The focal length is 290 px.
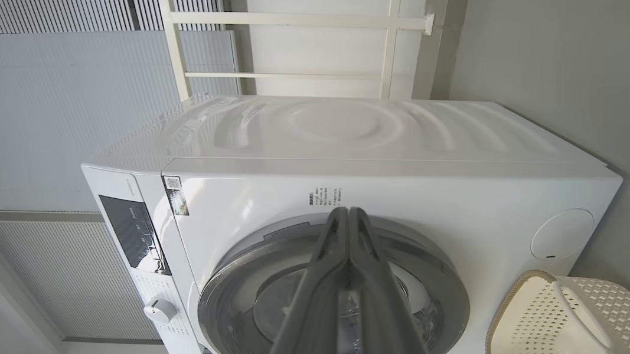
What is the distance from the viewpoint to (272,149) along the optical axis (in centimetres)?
43.7

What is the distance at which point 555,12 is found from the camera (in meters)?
0.485

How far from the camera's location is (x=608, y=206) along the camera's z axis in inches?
15.38

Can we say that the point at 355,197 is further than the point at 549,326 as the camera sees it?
No

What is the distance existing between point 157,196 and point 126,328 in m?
2.024

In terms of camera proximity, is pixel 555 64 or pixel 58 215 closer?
pixel 555 64

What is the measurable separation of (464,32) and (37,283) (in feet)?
8.124

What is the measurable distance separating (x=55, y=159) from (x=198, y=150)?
1.284 m

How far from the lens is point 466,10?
788 millimetres

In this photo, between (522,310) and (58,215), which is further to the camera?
(58,215)

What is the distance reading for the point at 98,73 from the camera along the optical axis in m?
1.105

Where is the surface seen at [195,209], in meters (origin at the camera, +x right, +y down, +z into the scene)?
(-0.164, 0.044, 0.416)

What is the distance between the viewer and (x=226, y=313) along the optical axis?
18.72 inches

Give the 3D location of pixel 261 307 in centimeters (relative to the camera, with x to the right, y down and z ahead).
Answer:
(-9.0, 22.2, 50.6)

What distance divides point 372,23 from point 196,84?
25.83 inches

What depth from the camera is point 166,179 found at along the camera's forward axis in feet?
1.296

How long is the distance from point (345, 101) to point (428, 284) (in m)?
0.405

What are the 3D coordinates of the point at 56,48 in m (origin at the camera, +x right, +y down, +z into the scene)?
(-0.938, -0.467, 1.072)

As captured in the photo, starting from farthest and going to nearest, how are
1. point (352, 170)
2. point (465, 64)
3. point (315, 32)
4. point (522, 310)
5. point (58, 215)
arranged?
point (58, 215) > point (315, 32) > point (465, 64) > point (522, 310) > point (352, 170)

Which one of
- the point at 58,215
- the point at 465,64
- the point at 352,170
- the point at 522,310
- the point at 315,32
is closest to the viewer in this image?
the point at 352,170

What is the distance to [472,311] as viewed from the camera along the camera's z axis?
19.60 inches

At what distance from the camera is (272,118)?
544 millimetres

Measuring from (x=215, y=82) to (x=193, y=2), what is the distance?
26.1 centimetres
